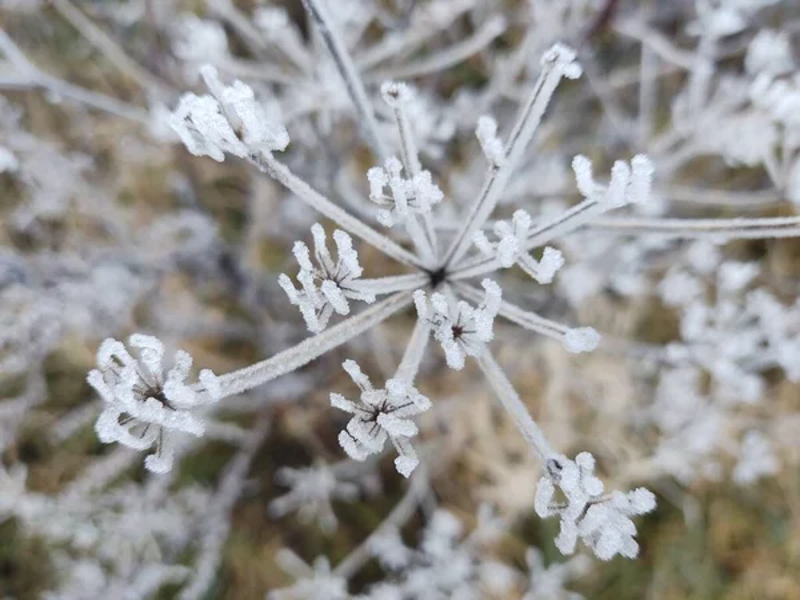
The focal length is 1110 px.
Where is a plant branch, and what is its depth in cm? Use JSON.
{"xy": [311, 347], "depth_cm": 13.4}
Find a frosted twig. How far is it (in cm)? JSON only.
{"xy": [514, 146], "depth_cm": 14.2}
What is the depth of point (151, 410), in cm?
13.1
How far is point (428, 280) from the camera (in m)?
0.149
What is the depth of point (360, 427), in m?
0.134
